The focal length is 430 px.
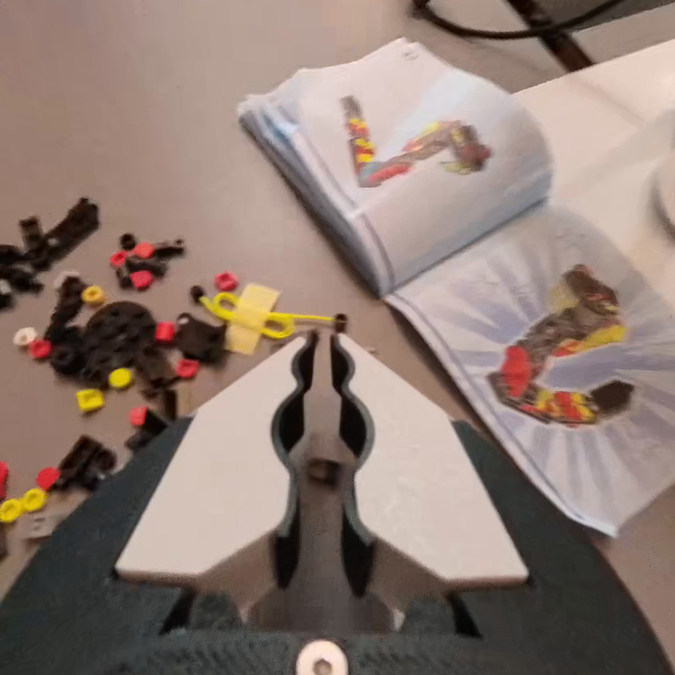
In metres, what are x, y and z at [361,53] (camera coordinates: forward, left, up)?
(0.271, -0.013, 0.167)

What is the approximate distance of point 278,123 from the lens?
0.220 metres

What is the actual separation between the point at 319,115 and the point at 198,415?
0.594 feet

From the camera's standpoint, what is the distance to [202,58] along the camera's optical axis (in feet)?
0.864

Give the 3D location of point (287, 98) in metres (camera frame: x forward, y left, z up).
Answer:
(0.228, 0.026, 0.119)

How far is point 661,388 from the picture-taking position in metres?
0.178

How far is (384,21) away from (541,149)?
0.146 meters

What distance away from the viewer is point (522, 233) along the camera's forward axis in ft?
0.692

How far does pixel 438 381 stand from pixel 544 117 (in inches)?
6.63

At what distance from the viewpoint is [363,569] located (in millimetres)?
71

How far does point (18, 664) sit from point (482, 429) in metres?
0.162

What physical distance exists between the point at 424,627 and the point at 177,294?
0.175m

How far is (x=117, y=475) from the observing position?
7.7 cm

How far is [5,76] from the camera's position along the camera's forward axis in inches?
9.81

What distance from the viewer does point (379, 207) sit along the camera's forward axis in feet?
0.639

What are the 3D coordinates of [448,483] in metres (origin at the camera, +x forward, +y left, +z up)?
(0.078, -0.020, -0.027)

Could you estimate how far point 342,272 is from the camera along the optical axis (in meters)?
0.206
